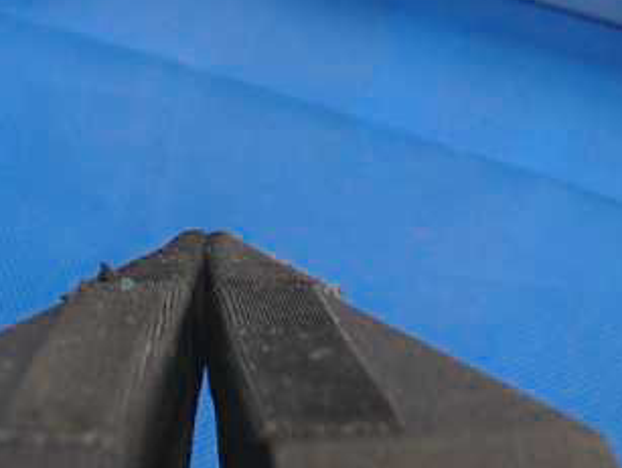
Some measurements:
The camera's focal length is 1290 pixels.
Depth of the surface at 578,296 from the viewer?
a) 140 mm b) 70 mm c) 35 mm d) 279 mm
d)
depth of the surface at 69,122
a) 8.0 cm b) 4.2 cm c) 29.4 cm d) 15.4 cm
c)
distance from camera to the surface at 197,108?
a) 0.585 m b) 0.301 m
b)
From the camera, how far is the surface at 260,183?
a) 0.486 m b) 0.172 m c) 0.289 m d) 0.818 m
c)
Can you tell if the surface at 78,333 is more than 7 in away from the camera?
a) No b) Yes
a)
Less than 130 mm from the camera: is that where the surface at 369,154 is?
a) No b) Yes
a)
